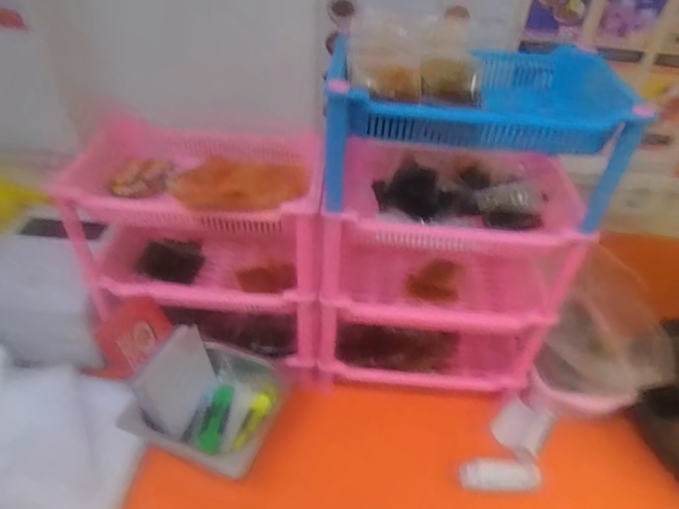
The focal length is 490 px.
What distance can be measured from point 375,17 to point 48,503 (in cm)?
66.9

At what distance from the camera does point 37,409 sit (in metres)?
0.635

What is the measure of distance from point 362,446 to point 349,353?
0.136m

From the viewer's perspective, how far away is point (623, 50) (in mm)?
643

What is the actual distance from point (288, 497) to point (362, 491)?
12.1cm

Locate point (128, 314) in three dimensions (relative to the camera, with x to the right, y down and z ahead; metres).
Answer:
(-0.237, 0.067, 0.549)

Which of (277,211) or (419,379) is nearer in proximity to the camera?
(277,211)

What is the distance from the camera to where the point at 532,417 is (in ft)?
2.219

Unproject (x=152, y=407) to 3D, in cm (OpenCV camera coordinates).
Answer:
(-22.4, 18.4, 58.5)

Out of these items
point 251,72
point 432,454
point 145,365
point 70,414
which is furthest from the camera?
point 251,72

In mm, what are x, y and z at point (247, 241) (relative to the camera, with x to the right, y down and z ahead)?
(-142, -20, 753)

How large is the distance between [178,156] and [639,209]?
725 millimetres

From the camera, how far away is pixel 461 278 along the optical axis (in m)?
0.704

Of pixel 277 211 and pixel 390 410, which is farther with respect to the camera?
pixel 390 410

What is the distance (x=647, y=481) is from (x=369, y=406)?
0.427 meters

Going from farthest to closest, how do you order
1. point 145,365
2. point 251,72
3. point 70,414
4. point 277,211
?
1. point 251,72
2. point 70,414
3. point 145,365
4. point 277,211

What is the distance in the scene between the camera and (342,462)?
0.693m

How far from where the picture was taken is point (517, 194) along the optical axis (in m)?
0.593

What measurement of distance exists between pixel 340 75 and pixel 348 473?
21.17 inches

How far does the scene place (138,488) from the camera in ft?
1.901

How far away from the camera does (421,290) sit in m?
0.684

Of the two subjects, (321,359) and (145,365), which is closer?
(145,365)

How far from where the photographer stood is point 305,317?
25.08 inches
